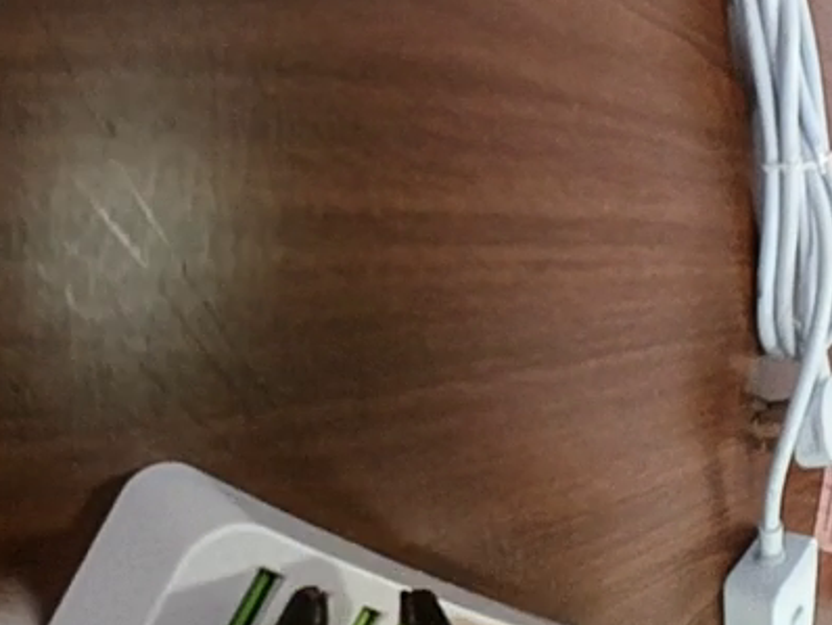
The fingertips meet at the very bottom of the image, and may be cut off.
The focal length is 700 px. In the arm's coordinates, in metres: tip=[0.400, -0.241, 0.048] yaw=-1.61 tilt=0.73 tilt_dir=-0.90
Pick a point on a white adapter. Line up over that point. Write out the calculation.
White adapter: at (187, 577)
Spot straight below the gripper: (320, 589)
Error right in the image ≈ -0.021 m
Error up in the image ≈ 0.005 m
Image right, in the arm's axes = (cos(yaw), sin(yaw)) = (cos(-1.61), sin(-1.61)) = (-0.039, -0.999)
Image up, in the arm's axes = (-sin(yaw), cos(yaw)) = (0.999, -0.039)
Move = error right × image right + error up × image up = -0.021 × (-0.039, -0.999) + 0.005 × (0.999, -0.039) = (0.006, 0.021) m
New position = tip + move = (0.400, -0.241) + (0.006, 0.021) = (0.406, -0.220) m
Length of the move = √(0.006² + 0.021²) = 0.022 m
Lined up before moving (within 0.02 m)? 0.022 ≥ 0.02, so no
